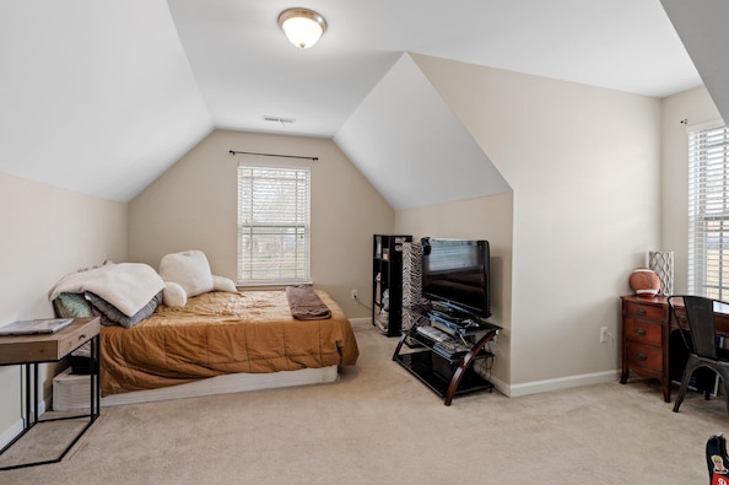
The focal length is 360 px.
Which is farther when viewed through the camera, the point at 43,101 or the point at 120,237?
the point at 120,237

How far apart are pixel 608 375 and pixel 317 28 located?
362cm

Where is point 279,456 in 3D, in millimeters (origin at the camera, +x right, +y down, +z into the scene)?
(-486, 1216, 2059)

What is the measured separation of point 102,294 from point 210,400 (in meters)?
1.13

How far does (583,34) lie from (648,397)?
277 cm

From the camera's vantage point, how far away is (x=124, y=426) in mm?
2356

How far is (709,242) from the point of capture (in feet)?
9.91

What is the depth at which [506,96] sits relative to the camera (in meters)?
2.77

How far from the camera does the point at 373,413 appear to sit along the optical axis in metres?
2.56

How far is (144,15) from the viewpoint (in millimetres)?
1906

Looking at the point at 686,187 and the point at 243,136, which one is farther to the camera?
the point at 243,136

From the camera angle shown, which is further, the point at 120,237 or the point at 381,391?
the point at 120,237

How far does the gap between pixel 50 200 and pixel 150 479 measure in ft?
6.74

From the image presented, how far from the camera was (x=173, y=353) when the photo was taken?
2.72m

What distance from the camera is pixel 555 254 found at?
3.00 m

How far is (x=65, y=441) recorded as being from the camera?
2.17 m

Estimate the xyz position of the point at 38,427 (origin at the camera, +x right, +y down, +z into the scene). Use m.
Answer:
(-2.08, 1.18, 2.30)

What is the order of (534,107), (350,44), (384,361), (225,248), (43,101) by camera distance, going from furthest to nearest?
(225,248), (384,361), (534,107), (350,44), (43,101)

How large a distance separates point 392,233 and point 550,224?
251cm

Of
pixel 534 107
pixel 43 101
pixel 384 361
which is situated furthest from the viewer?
pixel 384 361

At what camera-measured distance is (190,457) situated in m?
2.05

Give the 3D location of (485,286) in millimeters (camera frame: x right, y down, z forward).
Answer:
(939, 341, 2793)

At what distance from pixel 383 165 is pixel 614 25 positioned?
2.46m
